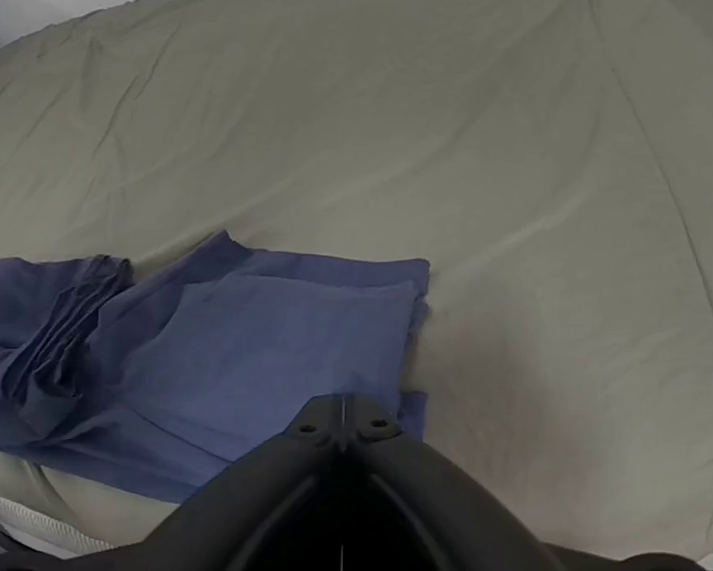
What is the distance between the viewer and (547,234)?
1.058ft

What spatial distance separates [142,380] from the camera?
0.935 ft

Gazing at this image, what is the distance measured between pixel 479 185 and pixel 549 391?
17.6cm

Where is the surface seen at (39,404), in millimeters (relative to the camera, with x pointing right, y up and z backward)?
(-209, -89, -263)

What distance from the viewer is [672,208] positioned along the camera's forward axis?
1.023 feet

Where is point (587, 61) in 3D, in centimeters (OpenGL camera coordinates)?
(25.9, 23.7, -43.5)

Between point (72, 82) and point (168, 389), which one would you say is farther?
point (72, 82)

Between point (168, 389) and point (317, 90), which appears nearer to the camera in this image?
point (168, 389)

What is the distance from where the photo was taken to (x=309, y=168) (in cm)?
40.5

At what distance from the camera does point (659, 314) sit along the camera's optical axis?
0.882ft

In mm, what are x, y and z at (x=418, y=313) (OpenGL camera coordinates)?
(40, -19, -304)

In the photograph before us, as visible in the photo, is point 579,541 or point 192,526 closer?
point 192,526

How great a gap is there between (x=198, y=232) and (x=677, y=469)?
0.39 m

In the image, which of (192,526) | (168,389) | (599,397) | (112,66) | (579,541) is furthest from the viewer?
(112,66)

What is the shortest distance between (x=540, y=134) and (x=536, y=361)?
0.711ft

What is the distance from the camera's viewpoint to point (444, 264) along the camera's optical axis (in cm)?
32.4

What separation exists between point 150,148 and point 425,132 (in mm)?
303

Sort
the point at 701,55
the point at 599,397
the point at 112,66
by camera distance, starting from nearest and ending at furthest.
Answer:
the point at 599,397, the point at 701,55, the point at 112,66

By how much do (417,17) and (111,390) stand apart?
571 millimetres

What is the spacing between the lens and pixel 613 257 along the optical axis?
11.82 inches

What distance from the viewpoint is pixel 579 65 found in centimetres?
43.2

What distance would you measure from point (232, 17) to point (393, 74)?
0.40 meters

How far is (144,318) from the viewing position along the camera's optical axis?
1.031ft
